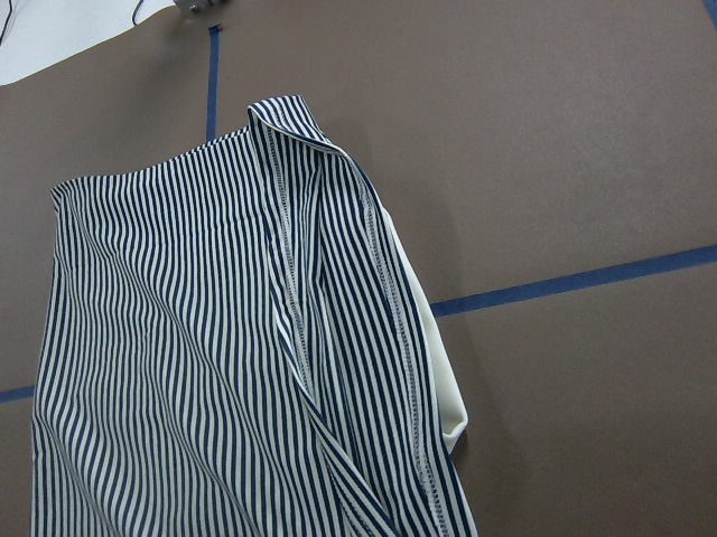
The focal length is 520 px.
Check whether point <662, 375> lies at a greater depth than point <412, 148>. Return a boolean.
False

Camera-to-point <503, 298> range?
It's about 32.5cm away.

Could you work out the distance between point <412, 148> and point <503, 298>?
They're about 13.8cm apart.

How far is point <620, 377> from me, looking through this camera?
Approximately 28.6cm.

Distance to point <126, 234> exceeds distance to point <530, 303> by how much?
Looks like 13.9cm.

